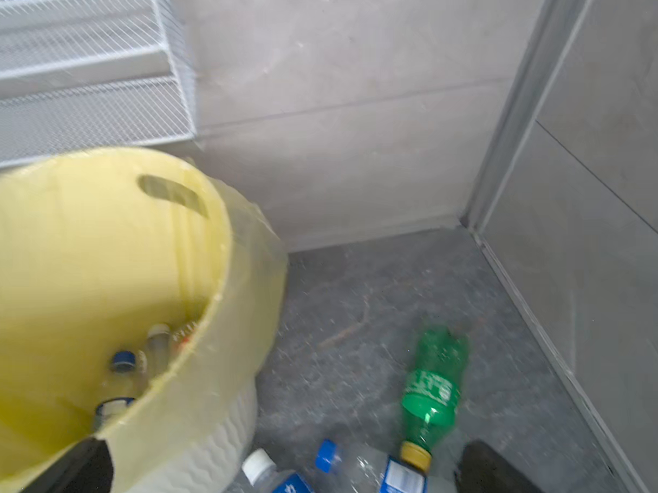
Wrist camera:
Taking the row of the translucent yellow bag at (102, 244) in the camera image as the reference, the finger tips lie below it.
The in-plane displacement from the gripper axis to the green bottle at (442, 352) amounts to 0.198 m right and 0.219 m down.
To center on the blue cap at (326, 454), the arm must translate right.
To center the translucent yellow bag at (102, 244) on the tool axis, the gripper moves 0.194 m left and 0.089 m down.
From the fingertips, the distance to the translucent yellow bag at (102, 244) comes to 0.369 m.
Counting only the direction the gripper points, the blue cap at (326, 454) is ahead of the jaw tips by 0.201 m.
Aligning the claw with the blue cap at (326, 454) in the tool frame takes 0.050 m right and 0.283 m down.
